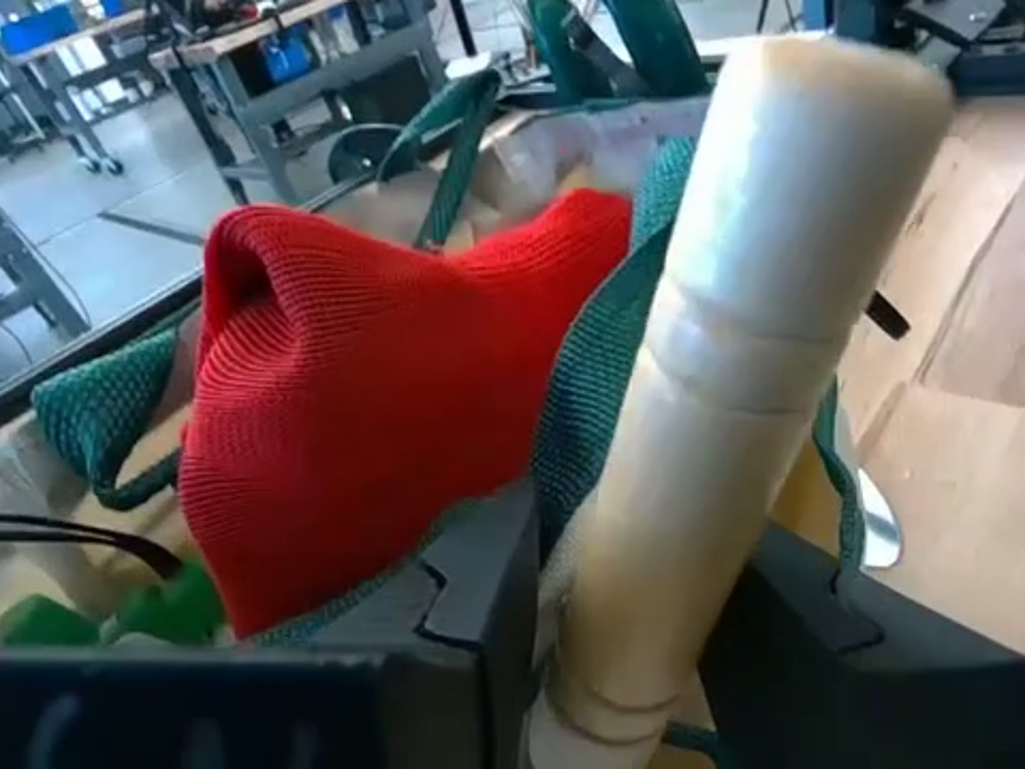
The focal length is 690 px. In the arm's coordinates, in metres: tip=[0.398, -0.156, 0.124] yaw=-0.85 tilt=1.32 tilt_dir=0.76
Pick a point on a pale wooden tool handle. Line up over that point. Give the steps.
Pale wooden tool handle: at (831, 110)
Spot straight below the gripper: (598, 510)
Gap right in the image ≈ 0.022 m
Gap up in the image ≈ -0.028 m (as if seen from straight overhead; perspective puts the point's pixel above the landing spot)
Image right, in the arm's axes = (cos(yaw), sin(yaw)) = (cos(-0.85), sin(-0.85)) = (0.660, -0.751)
Image up, in the arm's axes = (-sin(yaw), cos(yaw)) = (0.751, 0.660)
Move = gap right × image right + gap up × image up = 0.022 × (0.660, -0.751) + (-0.028) × (0.751, 0.660) = (-0.007, -0.035) m
New position = tip + move = (0.398, -0.156) + (-0.007, -0.035) = (0.391, -0.191) m
Length of the move = √((-0.007)² + (-0.035)²) = 0.036 m
Already lined up (within 0.02 m)? 0.036 ≥ 0.02, so no
